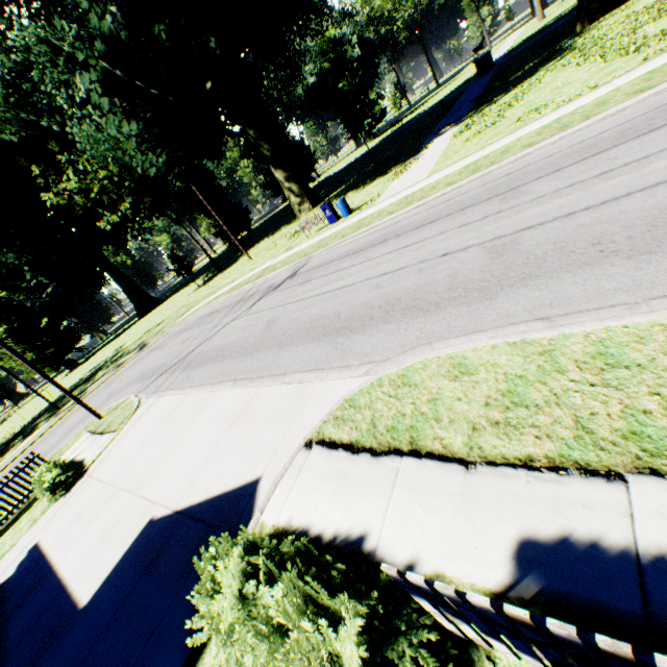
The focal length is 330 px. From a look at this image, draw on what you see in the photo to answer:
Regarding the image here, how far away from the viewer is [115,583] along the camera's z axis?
5.91 m

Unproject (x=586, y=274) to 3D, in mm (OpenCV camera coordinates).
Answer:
(3884, -905, 5125)

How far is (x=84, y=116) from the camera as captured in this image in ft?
76.2

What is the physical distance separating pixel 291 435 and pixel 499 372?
3.72 meters

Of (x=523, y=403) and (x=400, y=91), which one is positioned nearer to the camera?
(x=523, y=403)

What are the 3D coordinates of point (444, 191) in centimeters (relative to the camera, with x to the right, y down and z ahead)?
(411, -527, 1235)

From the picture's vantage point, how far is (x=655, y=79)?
9.05 meters

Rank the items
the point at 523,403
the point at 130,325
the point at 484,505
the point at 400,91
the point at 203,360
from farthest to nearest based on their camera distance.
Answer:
the point at 400,91 > the point at 130,325 > the point at 203,360 > the point at 523,403 > the point at 484,505

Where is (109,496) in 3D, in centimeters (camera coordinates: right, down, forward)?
(-590, 431, 880)

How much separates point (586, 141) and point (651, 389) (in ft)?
28.5

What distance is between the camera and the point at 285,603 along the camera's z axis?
10.4 feet

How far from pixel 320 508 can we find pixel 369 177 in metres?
27.7

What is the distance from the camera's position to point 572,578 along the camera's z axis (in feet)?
8.48

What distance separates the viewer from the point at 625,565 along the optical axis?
2.48m

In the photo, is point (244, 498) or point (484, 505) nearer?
point (484, 505)

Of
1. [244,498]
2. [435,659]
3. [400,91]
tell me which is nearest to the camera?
[435,659]

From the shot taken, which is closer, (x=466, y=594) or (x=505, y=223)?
(x=466, y=594)

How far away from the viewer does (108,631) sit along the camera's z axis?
16.8 feet

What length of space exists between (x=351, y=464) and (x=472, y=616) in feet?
8.87

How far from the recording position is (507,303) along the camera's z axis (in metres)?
5.66

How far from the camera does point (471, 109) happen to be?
23766mm

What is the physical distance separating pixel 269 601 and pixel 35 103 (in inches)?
1211

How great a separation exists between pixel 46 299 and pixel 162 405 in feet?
193
